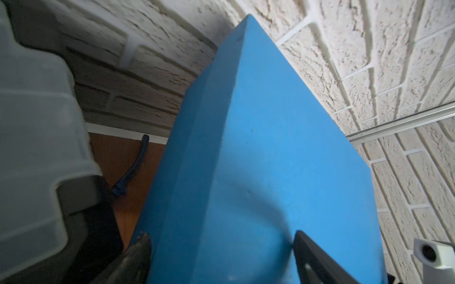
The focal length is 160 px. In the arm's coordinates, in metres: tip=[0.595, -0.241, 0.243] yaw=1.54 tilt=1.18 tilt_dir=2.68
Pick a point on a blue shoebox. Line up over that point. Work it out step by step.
Blue shoebox: pixel (258, 160)
Going straight down, the gripper lands at: (224, 234)
Gap right in the picture ≈ -0.002 m
Gap up in the picture ≈ 0.035 m
Picture right, in the arm's axes = (cos(yaw), sin(yaw)) = (cos(1.54), sin(1.54)) = (0.031, 1.000)
Picture up, in the arm's axes = (-sin(yaw), cos(yaw)) = (-1.000, 0.031)
Move = gap right · picture right + gap up · picture up = -0.002 · (0.031, 1.000) + 0.035 · (-1.000, 0.031) = (-0.035, -0.001) m
New position = tip + move = (0.595, -0.241) + (-0.035, -0.001) = (0.560, -0.242) m
Distance to move = √((-0.035)² + (-0.001)²) = 0.035 m
Already lined up (within 0.02 m)? 0.035 ≥ 0.02, so no
